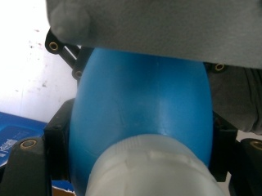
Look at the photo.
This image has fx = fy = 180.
What depth does the camera see the surface at 44,99 at? 13.7in
What is the depth value of the surface at 40,120? 14.1in
The surface at 109,176 — depth? 2.0in
Straight-line distance, the surface at 64,132 to the whitish cap at 149,166? 1.7in
Need the closer of the surface at 82,127 and the whitish cap at 149,166 to the camera. The whitish cap at 149,166
The surface at 48,95 nearer to the lens than the surface at 64,132? Nope
From the camera, how far is the surface at 143,122? 2.6in
